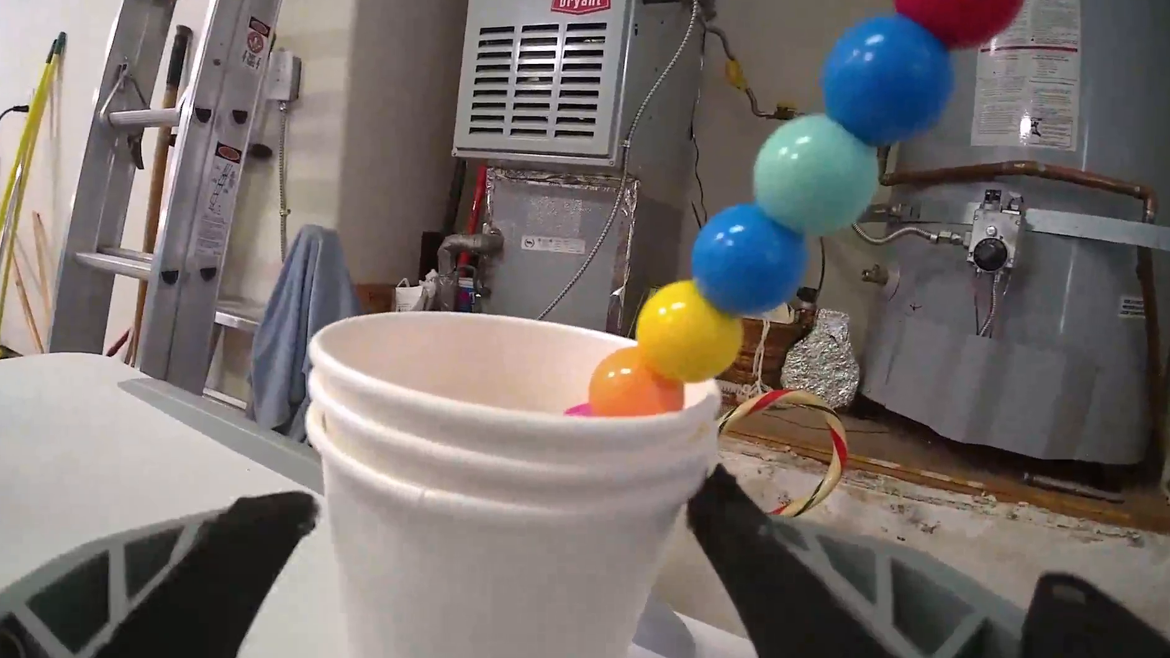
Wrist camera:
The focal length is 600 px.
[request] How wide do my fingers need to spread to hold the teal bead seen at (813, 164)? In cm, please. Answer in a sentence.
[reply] The span of the teal bead seen at (813, 164) from edge to edge is 1.6 cm.
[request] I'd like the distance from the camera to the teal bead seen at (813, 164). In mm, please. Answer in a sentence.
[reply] Relative to the camera, the teal bead seen at (813, 164) sits at a depth of 77 mm.
